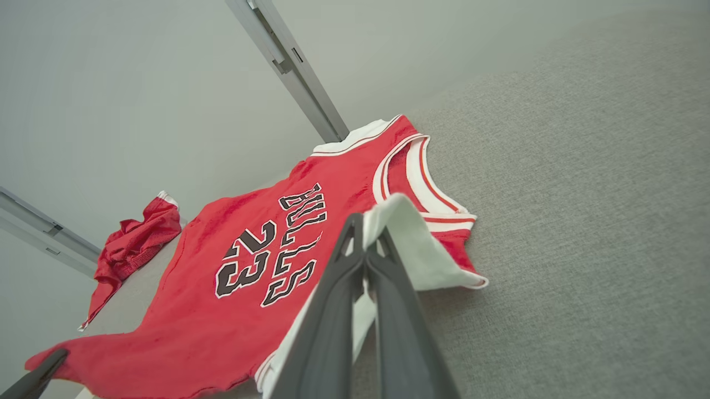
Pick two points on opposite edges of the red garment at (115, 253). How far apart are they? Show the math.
Real size: about 8.2 cm
Endpoints: (105, 243), (134, 272)
Size in the image = sqrt((134 - 105)^2 + (272 - 243)^2) = 41 px
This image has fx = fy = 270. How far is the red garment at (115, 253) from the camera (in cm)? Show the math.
Depth = focal length * real size / size in the image = 270 * 8.2 / 41 = 54.0 cm
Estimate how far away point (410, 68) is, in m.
0.65
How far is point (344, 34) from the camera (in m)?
0.60
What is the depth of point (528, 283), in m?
0.17
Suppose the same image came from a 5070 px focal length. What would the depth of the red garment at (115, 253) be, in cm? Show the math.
Depth = focal length * real size / size in the image = 5070 * 8.2 / 41 = 1014.0 cm
